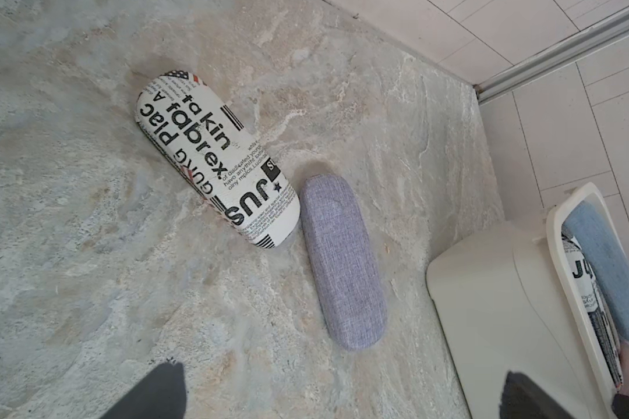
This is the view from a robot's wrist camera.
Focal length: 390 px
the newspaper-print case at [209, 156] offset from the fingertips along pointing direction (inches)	8
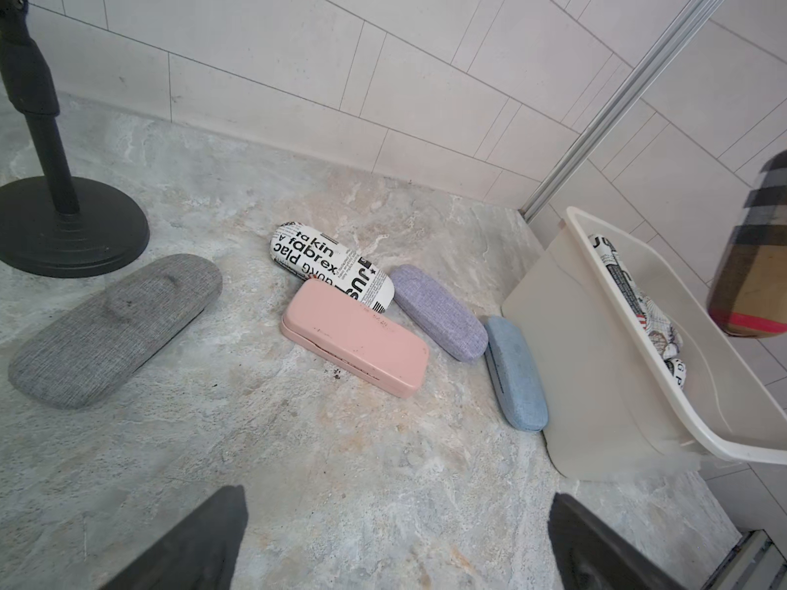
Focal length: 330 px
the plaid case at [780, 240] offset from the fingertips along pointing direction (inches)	8
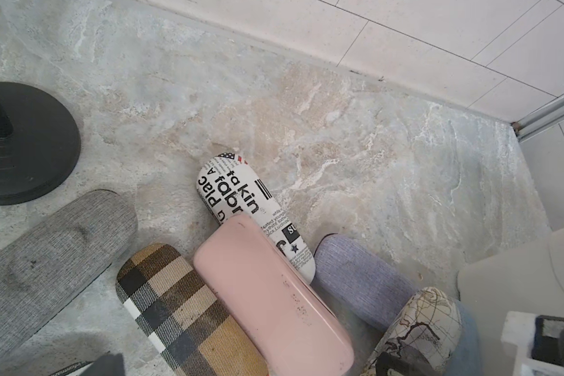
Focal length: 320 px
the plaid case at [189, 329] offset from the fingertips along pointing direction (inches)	5
